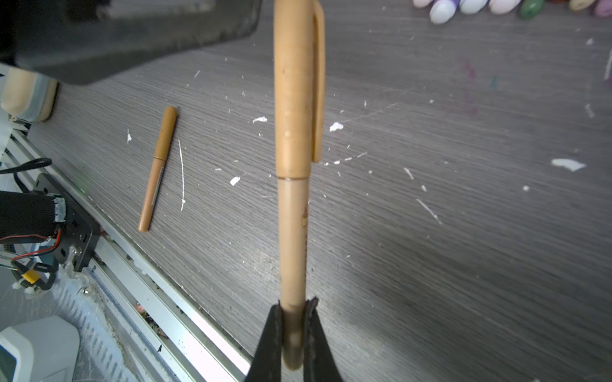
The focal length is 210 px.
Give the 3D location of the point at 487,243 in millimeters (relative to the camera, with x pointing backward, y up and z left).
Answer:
(-129, -29, -118)

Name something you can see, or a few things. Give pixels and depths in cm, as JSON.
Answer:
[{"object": "tan pen", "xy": [291, 231], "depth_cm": 8.0}]

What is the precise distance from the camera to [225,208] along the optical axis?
0.210m

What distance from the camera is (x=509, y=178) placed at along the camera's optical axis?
129 mm

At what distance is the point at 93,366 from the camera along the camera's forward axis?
9.63 inches

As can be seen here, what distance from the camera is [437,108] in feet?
0.491

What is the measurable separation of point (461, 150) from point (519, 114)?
0.117ft

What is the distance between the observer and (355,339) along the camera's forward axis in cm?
15.0

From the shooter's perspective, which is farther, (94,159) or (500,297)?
(94,159)

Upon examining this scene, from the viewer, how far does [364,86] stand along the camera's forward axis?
172 millimetres

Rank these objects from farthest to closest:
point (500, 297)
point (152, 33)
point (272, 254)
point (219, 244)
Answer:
point (219, 244)
point (272, 254)
point (500, 297)
point (152, 33)

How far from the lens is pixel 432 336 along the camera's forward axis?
0.438 feet

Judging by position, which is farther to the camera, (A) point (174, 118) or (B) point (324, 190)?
(A) point (174, 118)

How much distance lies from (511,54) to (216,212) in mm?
251

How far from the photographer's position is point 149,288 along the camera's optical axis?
0.234 meters

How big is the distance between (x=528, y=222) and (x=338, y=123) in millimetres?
132

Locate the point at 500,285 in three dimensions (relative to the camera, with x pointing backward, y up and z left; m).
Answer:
(-0.125, -0.050, -0.121)

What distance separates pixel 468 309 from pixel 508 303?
2.0cm
